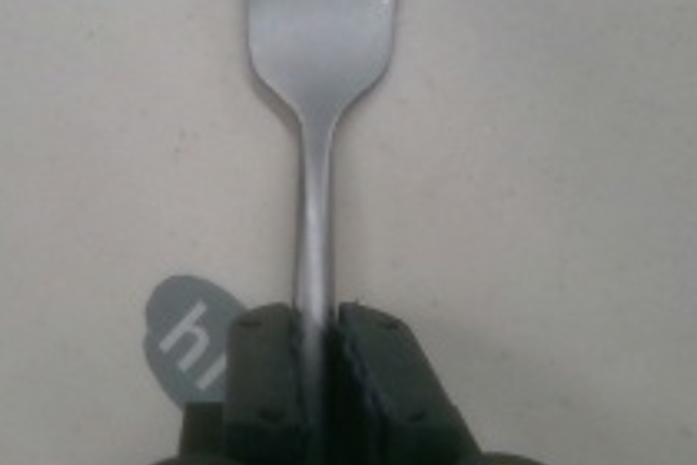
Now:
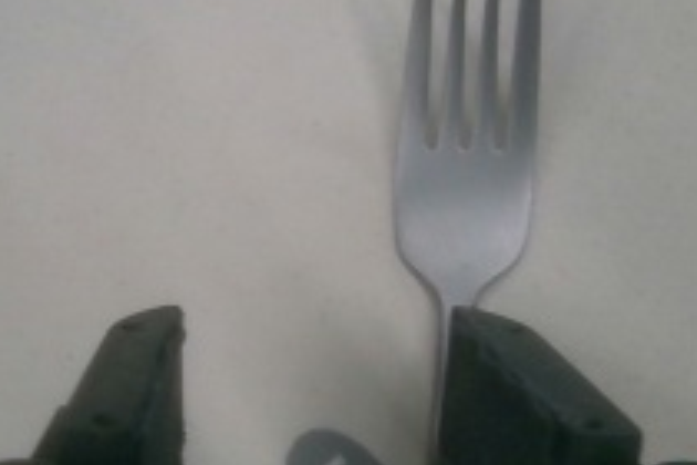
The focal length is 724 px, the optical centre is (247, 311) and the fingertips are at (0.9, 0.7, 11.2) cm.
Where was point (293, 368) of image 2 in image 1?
[148, 213]
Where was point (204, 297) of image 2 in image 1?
[52, 142]
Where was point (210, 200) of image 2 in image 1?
[50, 35]
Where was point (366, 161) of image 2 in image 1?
out of view
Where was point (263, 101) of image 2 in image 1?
out of view
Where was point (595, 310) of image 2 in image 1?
[466, 122]
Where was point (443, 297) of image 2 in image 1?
[303, 122]
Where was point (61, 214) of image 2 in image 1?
out of view
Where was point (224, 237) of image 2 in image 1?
[67, 74]
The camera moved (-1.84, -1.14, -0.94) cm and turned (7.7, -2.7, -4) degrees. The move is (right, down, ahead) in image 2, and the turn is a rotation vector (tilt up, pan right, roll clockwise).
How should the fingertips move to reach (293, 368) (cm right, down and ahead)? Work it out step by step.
In image 1: (148, 213)
Lens distortion: small
Corrected for the turn = (148, 213) rotated by (-7.7, 2.7, 4) degrees = (187, 306)
Shift in x = 187 - 293 = -106 px
Pixels from centre = 187 - 247 = -60 px
Depth = (focal length * move right - pixels from centre * move ahead) / shift = (724 * (-1.84) - (-60) * (-0.94)) / (-106) = (-1332.16 - 56.4) / (-106) = -1388.56 / (-106) = 13.1 cm
Right of the camera = (x - centre x) * depth / focal length = (293 - 247) * 13.1 / 724 = 0.8 cm
Down from the camera = (y - centre y) * depth / focal length = (368 - 311) * 13.1 / 724 = 1.0 cm
Offset = (right, down, depth) - fingertips = (0.8, 1.0, 13.1) - (0.9, 0.7, 11.2) = (-0.1, 0.3, 1.9) cm
Between the fingers? no
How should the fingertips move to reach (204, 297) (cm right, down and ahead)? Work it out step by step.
In image 1: (52, 142)
Lens distortion: small
Corrected for the turn = (52, 142) rotated by (-7.7, 2.7, 4) degrees = (101, 232)
Shift in x = 101 - 204 = -103 px
Pixels from centre = 101 - 247 = -146 px
Depth = (focal length * move right - pixels from centre * move ahead) / shift = (724 * (-1.84) - (-146) * (-0.94)) / (-103) = (-1332.16 - 137.24) / (-103) = -1469.4 / (-103) = 14.3 cm
Right of the camera = (x - centre x) * depth / focal length = (204 - 247) * 14.3 / 724 = -0.8 cm
Down from the camera = (y - centre y) * depth / focal length = (297 - 311) * 14.3 / 724 = -0.3 cm
Offset = (right, down, depth) - fingertips = (-0.8, -0.3, 14.3) - (0.9, 0.7, 11.2) = (-1.7, -1.0, 3.1) cm
Between the fingers? no
